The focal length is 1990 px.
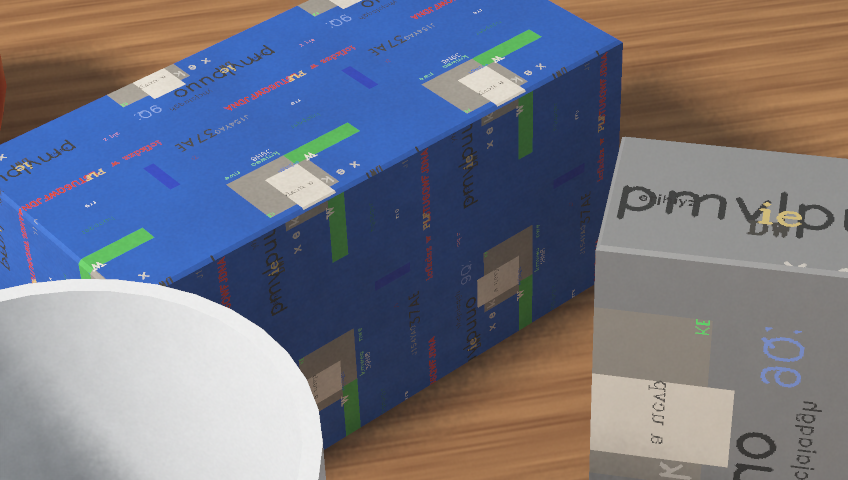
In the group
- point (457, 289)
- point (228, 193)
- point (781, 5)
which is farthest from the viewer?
point (781, 5)

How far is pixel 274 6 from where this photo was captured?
0.603 m

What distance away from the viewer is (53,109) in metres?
0.564

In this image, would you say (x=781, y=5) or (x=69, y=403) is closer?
(x=69, y=403)

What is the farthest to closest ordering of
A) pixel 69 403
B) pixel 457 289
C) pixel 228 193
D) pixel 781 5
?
pixel 781 5, pixel 457 289, pixel 228 193, pixel 69 403

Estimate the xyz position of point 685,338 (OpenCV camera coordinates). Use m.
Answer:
(0.052, 0.019, 0.394)

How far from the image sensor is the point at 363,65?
1.480 feet

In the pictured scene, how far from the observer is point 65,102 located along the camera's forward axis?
22.32 inches

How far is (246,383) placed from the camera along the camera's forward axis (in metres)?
0.321

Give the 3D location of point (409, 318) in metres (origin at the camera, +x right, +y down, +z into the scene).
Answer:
(-0.003, 0.018, 0.452)

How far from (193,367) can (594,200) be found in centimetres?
17.3

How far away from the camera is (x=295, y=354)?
1.413ft

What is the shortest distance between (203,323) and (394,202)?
11.5 cm

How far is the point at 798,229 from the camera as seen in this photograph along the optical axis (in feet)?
1.268

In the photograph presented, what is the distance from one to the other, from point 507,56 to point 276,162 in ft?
0.207

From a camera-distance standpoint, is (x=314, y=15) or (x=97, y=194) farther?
(x=314, y=15)

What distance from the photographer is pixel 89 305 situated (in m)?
0.325

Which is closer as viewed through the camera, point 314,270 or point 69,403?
point 69,403

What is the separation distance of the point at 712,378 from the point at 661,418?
16 mm

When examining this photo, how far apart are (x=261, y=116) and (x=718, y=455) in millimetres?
123

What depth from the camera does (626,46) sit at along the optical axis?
580 millimetres

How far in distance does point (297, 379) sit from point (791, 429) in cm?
13.7

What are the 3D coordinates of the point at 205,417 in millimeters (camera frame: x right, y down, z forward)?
(-37, 30, 334)
